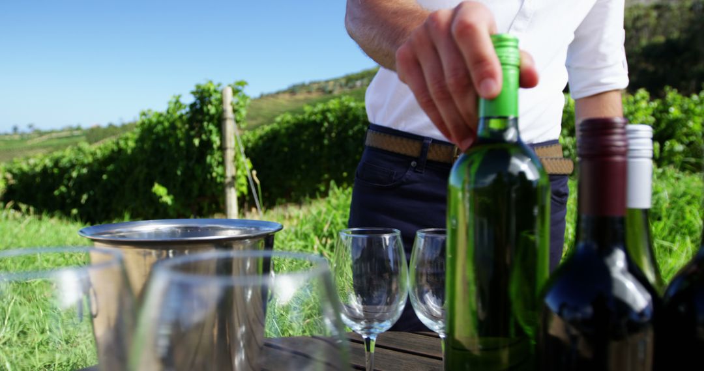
the shirt cuff depth (from camera) (inches): 50.4
line length the navy blue trousers at (424, 202) to the surface at (384, 243) (inches): 18.0
extra camera distance the navy blue trousers at (424, 202) compared to the surface at (384, 243) (inches): 17.6
